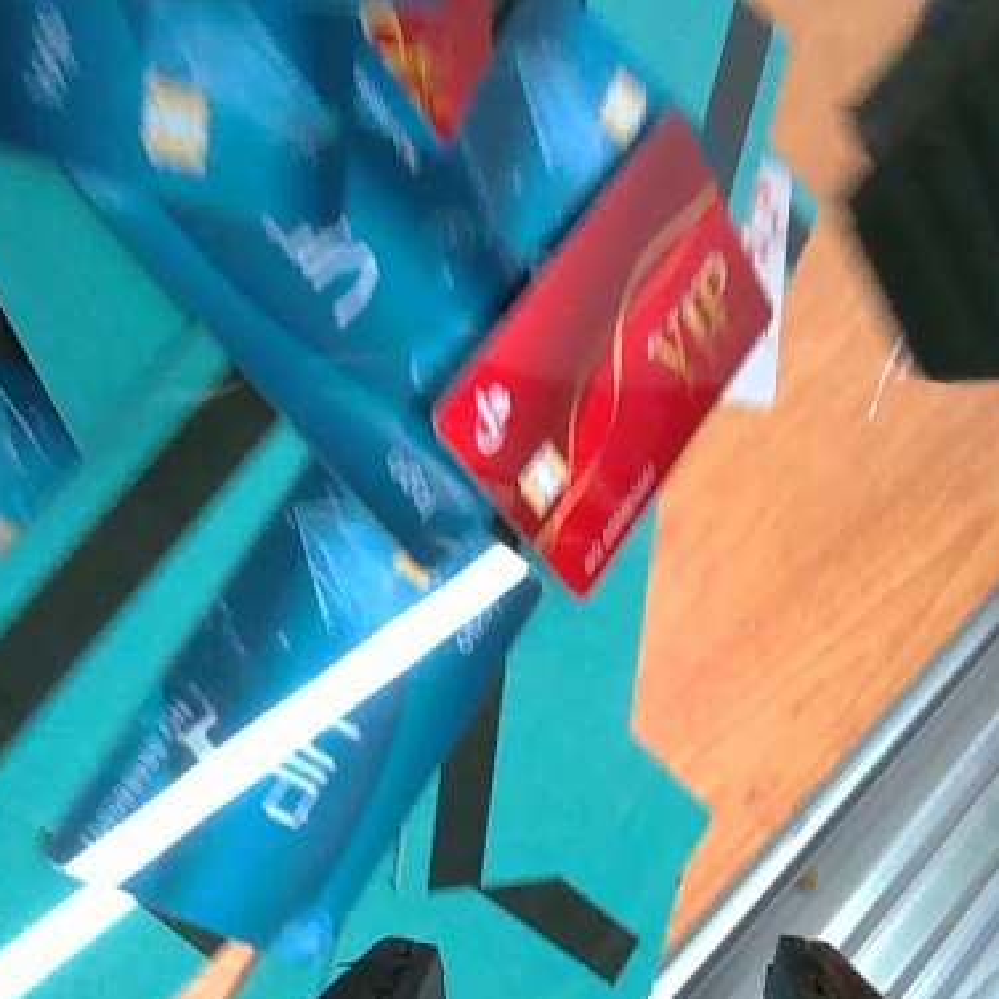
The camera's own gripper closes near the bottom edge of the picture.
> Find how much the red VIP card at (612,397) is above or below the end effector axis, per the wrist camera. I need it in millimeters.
22 mm up
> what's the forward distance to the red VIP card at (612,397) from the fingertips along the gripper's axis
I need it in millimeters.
approximately 137 mm
